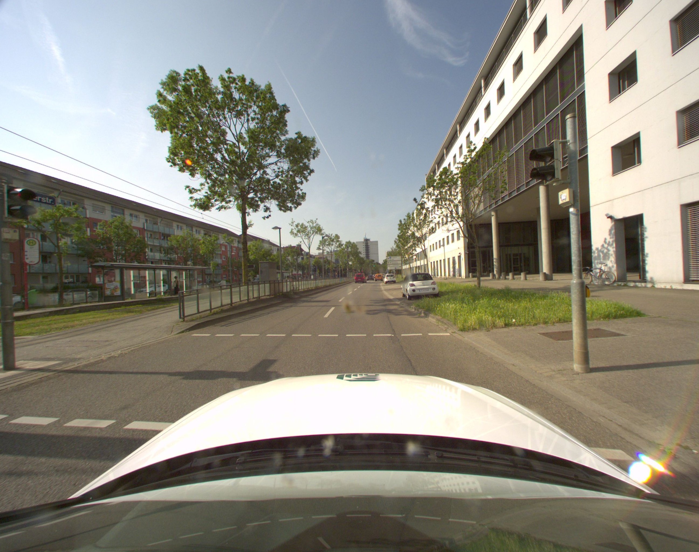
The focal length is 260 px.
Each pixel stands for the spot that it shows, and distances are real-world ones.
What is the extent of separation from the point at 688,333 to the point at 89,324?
16232 mm

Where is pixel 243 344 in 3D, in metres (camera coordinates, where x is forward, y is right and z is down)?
(6.12, -2.60, 1.62)

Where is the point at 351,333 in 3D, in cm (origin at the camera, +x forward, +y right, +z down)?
(693, -8, 153)

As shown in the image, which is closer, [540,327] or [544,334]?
[544,334]

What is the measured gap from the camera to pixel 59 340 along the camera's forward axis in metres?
7.00

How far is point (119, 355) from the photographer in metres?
5.45

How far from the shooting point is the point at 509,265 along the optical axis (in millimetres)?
39316

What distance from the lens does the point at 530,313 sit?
6959 millimetres

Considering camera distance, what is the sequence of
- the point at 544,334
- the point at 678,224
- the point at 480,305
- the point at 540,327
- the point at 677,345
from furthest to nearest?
the point at 678,224
the point at 480,305
the point at 540,327
the point at 544,334
the point at 677,345

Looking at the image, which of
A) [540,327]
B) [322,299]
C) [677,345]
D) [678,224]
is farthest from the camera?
[322,299]

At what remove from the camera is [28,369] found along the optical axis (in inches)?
187

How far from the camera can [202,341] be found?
6.58m

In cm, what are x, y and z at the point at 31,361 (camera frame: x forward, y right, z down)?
(514, -635, 168)

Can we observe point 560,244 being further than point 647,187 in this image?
Yes

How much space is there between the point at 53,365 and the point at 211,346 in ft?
8.56

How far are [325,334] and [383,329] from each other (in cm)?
158

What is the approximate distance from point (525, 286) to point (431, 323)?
10.4m

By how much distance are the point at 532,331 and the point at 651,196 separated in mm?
10507

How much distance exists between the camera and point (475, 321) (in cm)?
663

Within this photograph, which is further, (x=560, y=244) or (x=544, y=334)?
(x=560, y=244)

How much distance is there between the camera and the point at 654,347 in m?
4.31

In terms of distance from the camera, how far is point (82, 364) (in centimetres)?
500

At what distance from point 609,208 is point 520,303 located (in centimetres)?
925
